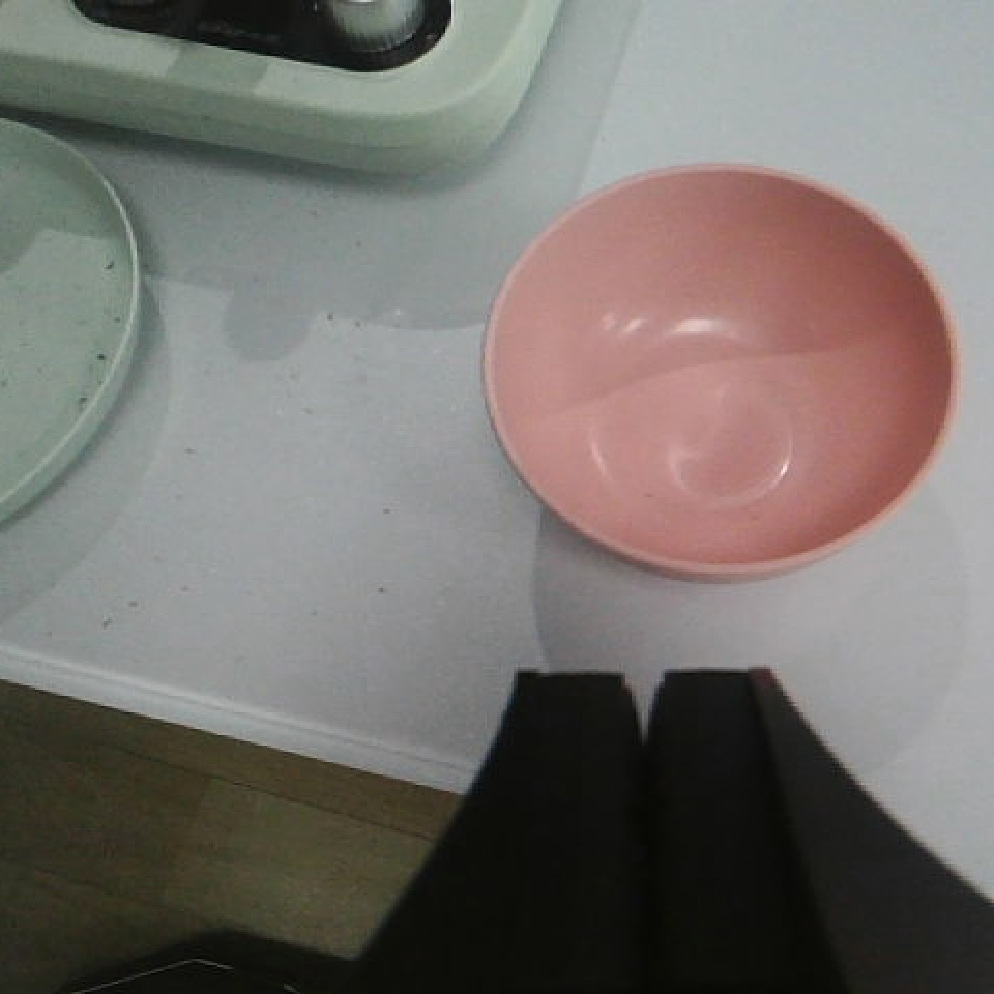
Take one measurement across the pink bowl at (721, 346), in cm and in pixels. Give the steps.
Actual size: about 13.0 cm
Edges: (485, 371), (953, 371)
Size in pixels = 953 - 485 = 468 px
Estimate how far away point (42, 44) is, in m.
0.343
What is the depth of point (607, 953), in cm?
7.0
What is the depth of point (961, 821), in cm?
28.9
